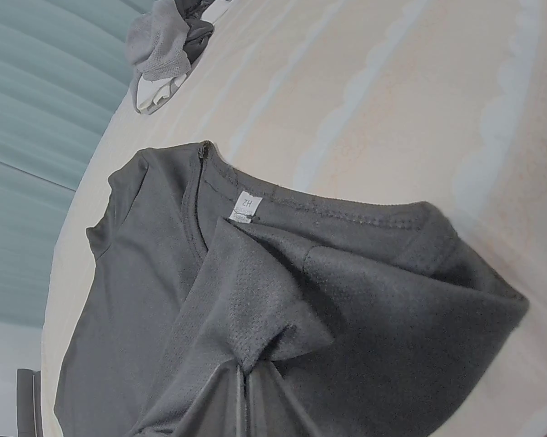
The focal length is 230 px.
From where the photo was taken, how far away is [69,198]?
1.251 m

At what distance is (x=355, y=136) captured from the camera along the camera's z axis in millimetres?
118

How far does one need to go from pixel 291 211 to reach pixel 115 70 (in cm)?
160.4

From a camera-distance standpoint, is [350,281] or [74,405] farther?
[74,405]

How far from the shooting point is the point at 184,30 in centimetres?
33.6

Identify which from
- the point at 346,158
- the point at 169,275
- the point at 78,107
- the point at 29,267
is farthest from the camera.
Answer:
the point at 29,267

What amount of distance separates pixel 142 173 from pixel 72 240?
576 mm

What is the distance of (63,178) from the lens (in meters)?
1.171

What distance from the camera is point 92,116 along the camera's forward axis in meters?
1.126

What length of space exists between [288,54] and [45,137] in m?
1.644

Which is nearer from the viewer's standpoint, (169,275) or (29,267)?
(169,275)

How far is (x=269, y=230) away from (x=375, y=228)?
49 millimetres

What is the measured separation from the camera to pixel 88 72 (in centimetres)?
99.8

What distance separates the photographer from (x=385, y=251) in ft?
0.284

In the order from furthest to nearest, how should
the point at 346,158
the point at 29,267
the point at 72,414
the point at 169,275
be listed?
the point at 29,267, the point at 72,414, the point at 169,275, the point at 346,158

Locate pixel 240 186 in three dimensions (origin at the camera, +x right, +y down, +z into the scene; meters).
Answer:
(-0.022, -0.021, 0.157)

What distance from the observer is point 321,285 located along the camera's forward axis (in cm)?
9.4

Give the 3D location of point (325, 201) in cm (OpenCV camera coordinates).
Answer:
(2.5, -0.8, 11.4)

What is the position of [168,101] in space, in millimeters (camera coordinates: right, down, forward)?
(-168, -200, 350)

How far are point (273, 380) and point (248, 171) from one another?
12.8 cm

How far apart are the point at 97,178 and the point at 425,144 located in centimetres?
77.8

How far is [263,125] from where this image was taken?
16.8 cm
